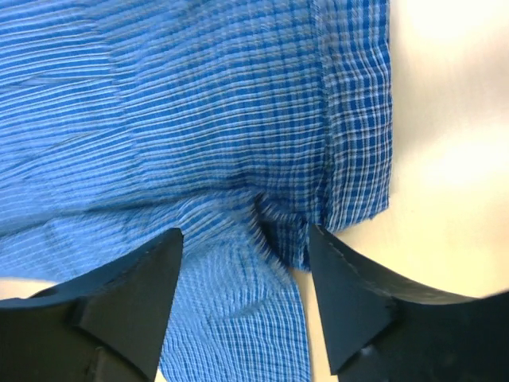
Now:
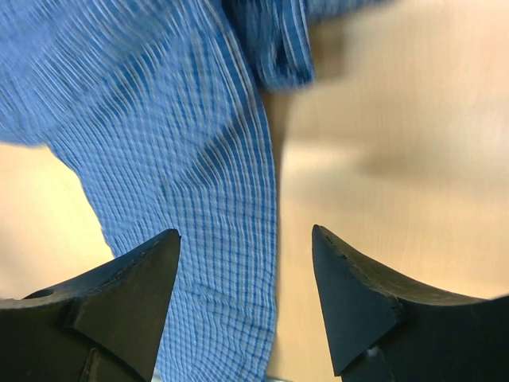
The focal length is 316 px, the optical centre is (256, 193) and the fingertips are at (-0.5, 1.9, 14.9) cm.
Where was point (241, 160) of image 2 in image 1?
[274, 302]
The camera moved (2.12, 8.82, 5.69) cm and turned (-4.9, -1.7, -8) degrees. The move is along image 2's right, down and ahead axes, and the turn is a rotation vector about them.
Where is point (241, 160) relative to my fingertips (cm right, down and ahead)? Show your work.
Same point in image 1: (274, 302)
Lens distortion: small
With the camera's turn undone = (274, 302) rotated by (4.9, 1.7, 8) degrees = (270, 275)
Shift in y = 275 − 160 = 115 px
Pixels from centre = 275 − 193 = 82 px
Depth = (focal length × move down − pixels from centre × move ahead) / shift = (316 × 8.82 − 82 × 5.69) / 115 = (2787.12 − 466.58) / 115 = 2320.54 / 115 = 20.2 cm
Right of the camera = (x − centre x) × depth / focal length = (241 − 256) × 20.2 / 316 = -1.0 cm
Down from the camera = (y − centre y) × depth / focal length = (160 − 193) × 20.2 / 316 = -2.1 cm
Offset = (right, down, depth) − fingertips = (-1.0, -2.1, 20.2) − (-0.5, 1.9, 14.9) = (-0.5, -4.0, 5.3) cm
Between the fingers? no
